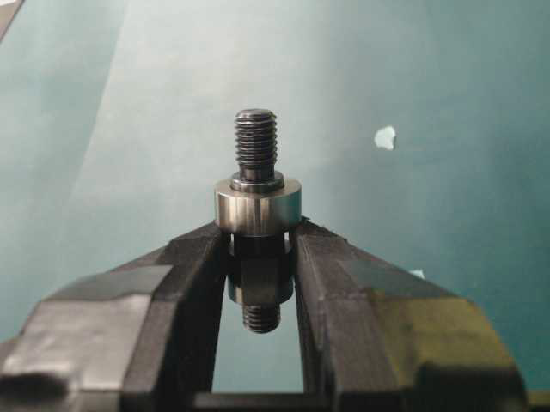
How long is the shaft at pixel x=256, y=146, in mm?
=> Approximately 19 mm
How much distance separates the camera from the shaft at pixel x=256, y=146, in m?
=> Approximately 0.145 m
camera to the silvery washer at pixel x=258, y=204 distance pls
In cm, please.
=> Approximately 14.5 cm
